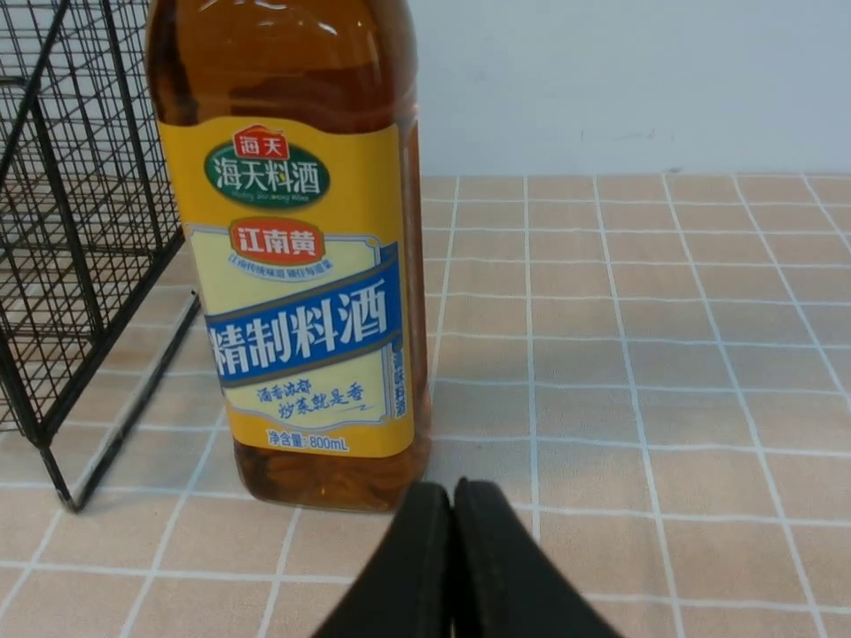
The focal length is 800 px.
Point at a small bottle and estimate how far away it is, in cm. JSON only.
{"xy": [280, 73], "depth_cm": 22.6}
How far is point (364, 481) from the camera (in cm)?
31.8
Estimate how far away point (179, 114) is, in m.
0.239
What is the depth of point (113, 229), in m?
0.500
